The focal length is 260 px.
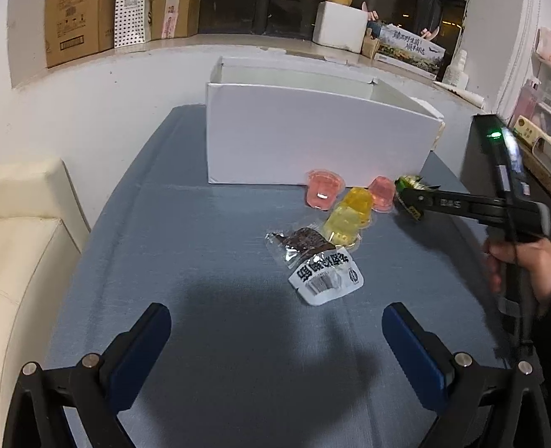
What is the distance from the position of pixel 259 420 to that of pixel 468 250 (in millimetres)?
317

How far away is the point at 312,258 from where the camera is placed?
21.6cm

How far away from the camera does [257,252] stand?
0.759 feet

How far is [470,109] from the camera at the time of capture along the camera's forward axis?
1.828 feet

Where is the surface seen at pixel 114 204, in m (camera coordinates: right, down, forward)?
(-0.183, -0.023, 0.251)

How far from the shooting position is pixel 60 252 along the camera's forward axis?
552 millimetres

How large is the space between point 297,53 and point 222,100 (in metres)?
0.363

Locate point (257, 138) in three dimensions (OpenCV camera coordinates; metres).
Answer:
(-0.019, -0.089, 0.259)

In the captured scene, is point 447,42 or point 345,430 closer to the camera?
point 345,430

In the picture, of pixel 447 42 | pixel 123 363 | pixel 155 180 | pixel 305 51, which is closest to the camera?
pixel 123 363

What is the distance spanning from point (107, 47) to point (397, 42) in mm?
964

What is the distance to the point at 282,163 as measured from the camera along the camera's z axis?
28.6cm

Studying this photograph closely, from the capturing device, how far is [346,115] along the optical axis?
0.249 m

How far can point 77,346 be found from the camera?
138 millimetres

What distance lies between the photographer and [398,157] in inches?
11.64

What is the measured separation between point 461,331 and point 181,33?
38.25 inches

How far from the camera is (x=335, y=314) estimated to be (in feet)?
0.640

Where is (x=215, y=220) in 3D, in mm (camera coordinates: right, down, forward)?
(-60, -3, 253)

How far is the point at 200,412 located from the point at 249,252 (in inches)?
5.61

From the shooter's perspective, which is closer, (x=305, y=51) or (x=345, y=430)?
(x=345, y=430)

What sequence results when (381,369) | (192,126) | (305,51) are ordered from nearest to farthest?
(381,369) < (192,126) < (305,51)

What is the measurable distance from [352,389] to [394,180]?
27.0cm
